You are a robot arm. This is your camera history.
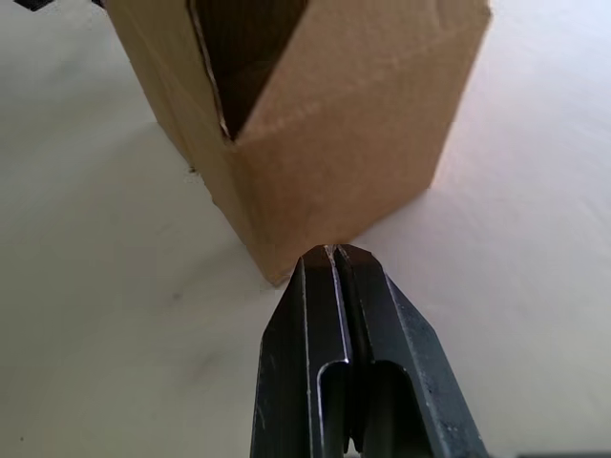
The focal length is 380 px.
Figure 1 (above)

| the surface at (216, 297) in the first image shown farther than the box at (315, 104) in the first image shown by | 4.1 cm |
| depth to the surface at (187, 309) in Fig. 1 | 11.6 cm |
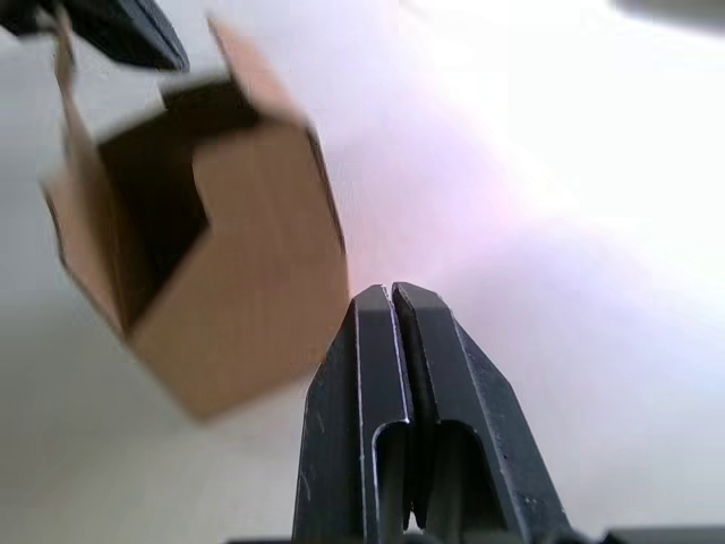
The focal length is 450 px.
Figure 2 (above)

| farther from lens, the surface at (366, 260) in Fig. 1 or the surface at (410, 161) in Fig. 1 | the surface at (410, 161) in Fig. 1 |
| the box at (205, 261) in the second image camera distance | 11.5 cm |
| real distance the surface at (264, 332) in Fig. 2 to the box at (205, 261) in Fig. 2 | 3.9 cm |
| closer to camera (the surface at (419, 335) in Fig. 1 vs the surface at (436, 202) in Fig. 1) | the surface at (419, 335) in Fig. 1 |
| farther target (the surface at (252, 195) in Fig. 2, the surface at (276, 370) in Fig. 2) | the surface at (276, 370) in Fig. 2 |
